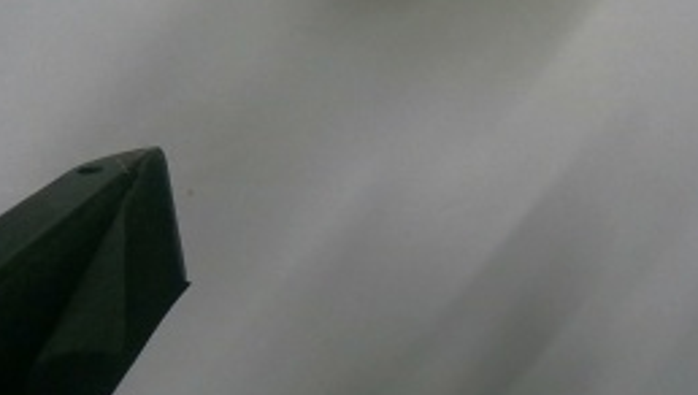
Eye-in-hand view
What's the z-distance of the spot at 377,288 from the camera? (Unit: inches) about 5.3 inches
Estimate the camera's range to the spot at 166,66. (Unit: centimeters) about 14.1 centimeters
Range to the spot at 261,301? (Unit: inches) about 5.5 inches
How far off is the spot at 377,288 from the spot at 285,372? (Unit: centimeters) about 2.9 centimeters
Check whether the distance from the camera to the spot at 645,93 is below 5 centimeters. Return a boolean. false
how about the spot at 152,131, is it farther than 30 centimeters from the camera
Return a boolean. false
